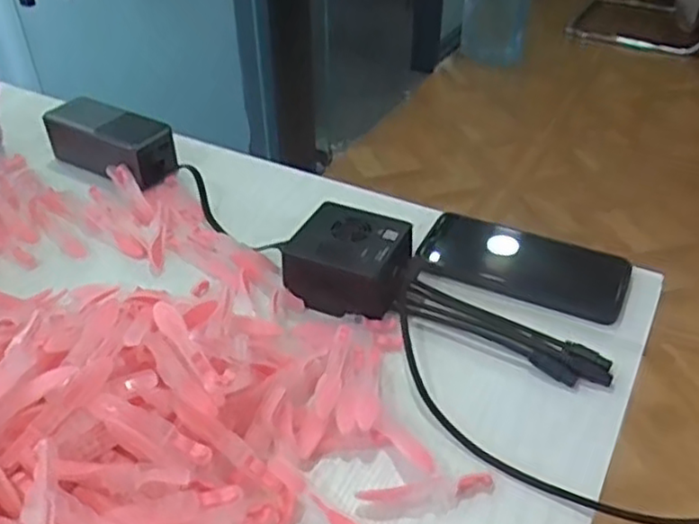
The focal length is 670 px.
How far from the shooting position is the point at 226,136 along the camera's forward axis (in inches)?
74.24

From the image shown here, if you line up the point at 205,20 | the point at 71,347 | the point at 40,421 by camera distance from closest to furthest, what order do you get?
the point at 40,421, the point at 71,347, the point at 205,20

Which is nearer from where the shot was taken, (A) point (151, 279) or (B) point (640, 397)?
(A) point (151, 279)

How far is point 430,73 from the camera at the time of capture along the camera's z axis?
2.73m

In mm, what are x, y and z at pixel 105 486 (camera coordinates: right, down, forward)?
(-126, 116, 346)

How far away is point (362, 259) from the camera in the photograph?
471mm

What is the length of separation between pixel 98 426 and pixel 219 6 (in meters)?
1.46

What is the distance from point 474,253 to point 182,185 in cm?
27.9

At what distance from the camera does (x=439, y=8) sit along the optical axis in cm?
223.8

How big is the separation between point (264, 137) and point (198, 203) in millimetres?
1209

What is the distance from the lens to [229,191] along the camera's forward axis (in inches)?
25.00

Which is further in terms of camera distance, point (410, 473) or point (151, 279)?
point (151, 279)

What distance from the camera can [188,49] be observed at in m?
1.79

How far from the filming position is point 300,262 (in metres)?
0.48

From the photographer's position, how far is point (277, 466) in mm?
376

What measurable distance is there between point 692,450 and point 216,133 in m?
1.42

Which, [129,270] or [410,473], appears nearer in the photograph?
[410,473]

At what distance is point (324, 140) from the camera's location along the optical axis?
2.23 metres

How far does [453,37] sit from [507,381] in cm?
217.9

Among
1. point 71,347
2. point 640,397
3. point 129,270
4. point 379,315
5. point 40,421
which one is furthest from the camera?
point 640,397

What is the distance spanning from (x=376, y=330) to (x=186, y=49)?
1.53 meters

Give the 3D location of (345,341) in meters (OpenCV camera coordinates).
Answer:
(-0.003, 0.054, 0.456)

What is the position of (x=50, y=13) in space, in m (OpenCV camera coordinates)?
(-0.868, -0.722, 1.951)
